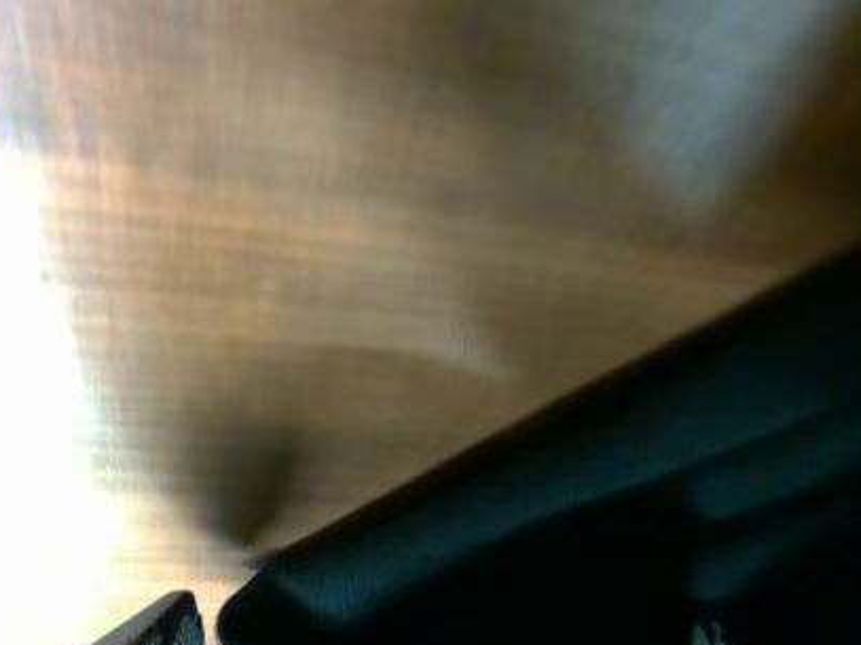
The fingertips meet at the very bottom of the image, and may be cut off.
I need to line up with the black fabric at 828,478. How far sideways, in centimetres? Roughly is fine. I'd say 5cm to the right.
